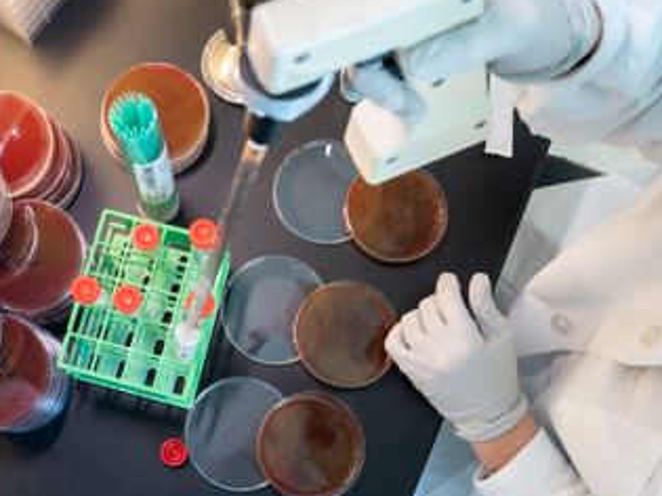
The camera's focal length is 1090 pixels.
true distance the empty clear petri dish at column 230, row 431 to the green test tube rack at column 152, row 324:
107 mm
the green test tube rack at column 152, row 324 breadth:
103 mm
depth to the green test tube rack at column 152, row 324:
770 mm
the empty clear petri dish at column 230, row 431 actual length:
83 mm
